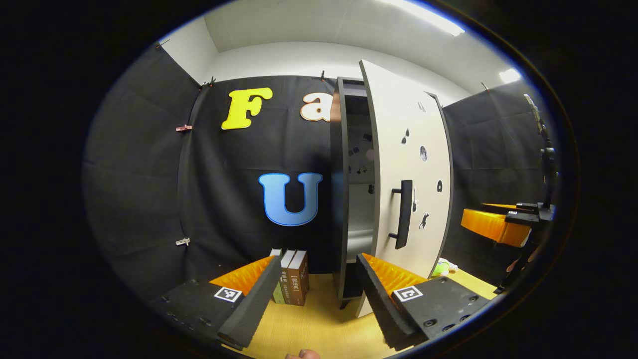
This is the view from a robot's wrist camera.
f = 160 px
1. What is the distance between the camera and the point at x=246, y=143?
769 mm
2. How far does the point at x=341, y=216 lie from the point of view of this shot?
432 mm
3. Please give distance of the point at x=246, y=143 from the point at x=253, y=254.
687 mm
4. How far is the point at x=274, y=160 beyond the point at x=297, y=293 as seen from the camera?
322 mm
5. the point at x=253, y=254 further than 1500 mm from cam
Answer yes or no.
No
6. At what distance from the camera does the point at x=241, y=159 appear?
762 mm
